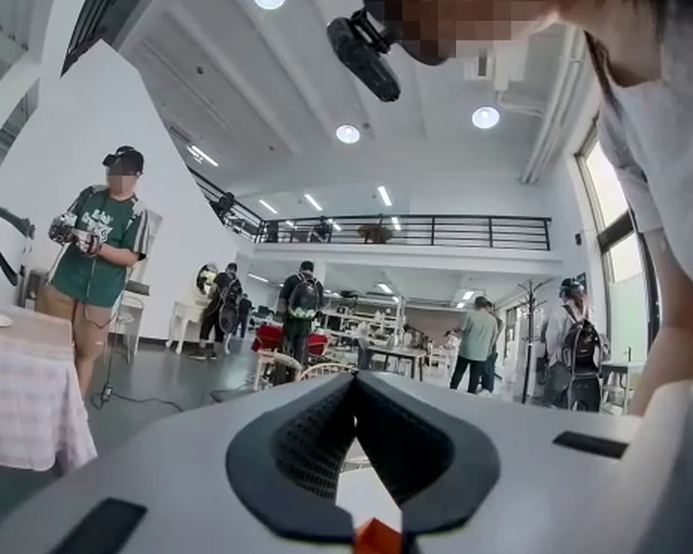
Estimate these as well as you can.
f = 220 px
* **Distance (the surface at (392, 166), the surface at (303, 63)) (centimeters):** 331
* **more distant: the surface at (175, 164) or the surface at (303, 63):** surface at (303, 63)
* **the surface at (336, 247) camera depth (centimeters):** 564
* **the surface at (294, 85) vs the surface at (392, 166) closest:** surface at (294, 85)
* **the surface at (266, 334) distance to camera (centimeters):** 301
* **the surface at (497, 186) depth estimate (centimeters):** 475
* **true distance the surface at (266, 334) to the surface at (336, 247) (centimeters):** 316
